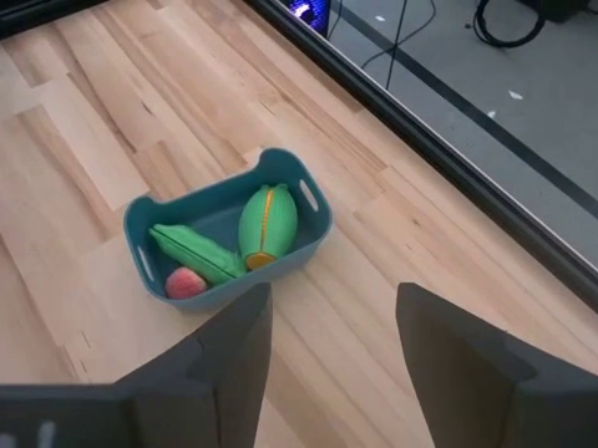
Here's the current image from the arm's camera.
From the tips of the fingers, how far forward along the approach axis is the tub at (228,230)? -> 26.1 cm ahead.
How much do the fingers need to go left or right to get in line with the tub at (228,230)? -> 8.0 cm to the left, more or less.
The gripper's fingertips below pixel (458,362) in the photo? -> No.
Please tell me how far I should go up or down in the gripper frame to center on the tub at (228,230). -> Move 8.2 cm down.
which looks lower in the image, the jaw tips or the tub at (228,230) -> In the image, the jaw tips appear lower than the tub at (228,230).
